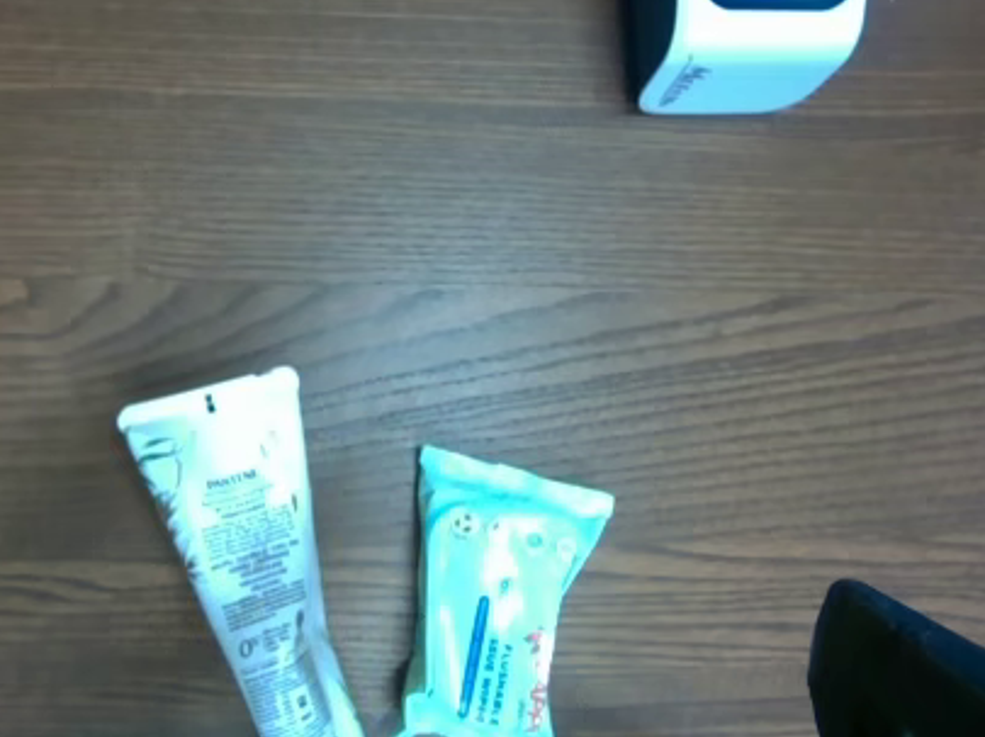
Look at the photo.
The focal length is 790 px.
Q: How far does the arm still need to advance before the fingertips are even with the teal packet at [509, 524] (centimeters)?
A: 20.4 cm
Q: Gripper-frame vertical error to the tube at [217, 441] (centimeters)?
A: Down: 10.9 cm
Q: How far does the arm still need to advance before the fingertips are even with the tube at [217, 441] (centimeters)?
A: 20.8 cm
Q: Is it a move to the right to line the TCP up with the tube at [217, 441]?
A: No
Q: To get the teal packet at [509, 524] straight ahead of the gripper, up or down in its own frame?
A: Down
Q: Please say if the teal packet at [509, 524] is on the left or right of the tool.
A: Right
